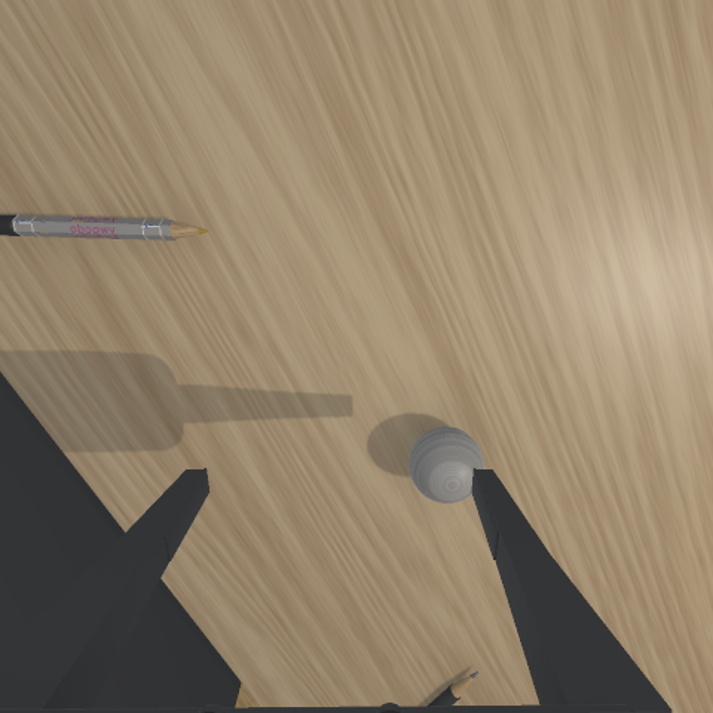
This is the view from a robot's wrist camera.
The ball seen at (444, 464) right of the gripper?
Yes.
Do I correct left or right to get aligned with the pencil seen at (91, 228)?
Left, I think.
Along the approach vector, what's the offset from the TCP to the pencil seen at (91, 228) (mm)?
60 millimetres ahead.
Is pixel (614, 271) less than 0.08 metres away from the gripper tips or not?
No.
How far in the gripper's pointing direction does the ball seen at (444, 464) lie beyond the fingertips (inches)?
Around 1.3 inches forward.
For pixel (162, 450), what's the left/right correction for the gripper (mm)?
From here, 106 millimetres left.
